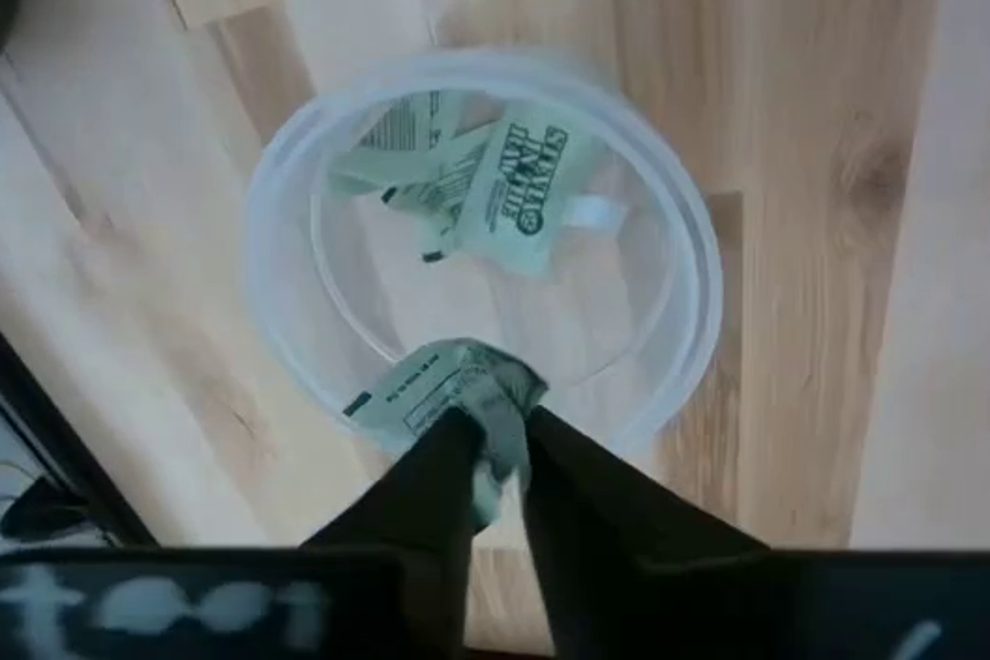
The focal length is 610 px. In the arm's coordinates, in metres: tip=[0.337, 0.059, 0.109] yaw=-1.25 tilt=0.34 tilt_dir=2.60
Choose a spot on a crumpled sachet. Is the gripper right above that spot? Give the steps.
Crumpled sachet: at (445, 390)
Going straight down, the gripper lands at: (560, 220)
Gap right in the image ≈ -0.010 m
Gap up in the image ≈ 0.007 m (measured in the arm's xy plane; from this camera angle, the point appears below the landing spot)
Image right, in the arm's axes = (cos(yaw), sin(yaw)) = (cos(-1.25), sin(-1.25)) = (0.315, -0.949)
Image up, in the arm's axes = (-sin(yaw), cos(yaw)) = (0.949, 0.315)
Move = gap right · image right + gap up · image up = -0.010 · (0.315, -0.949) + 0.007 · (0.949, 0.315) = (0.003, 0.012) m
Target = tip + move = (0.337, 0.059) + (0.003, 0.012) = (0.340, 0.071) m
Distance to move = √(0.003² + 0.012²) = 0.012 m
Lined up (within 0.02 m)? 0.012 < 0.02, so yes
